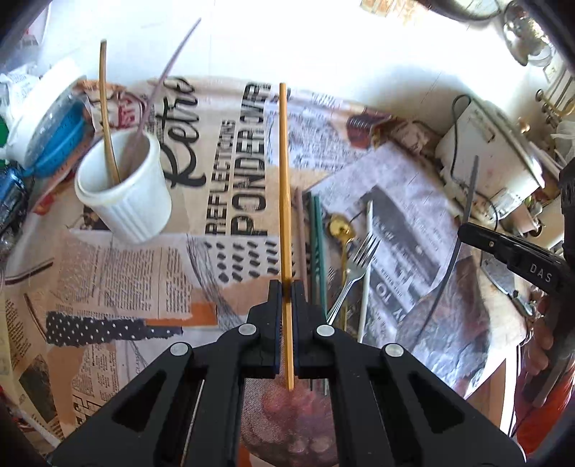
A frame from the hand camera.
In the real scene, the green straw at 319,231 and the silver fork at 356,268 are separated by 2.4 in, point to point.
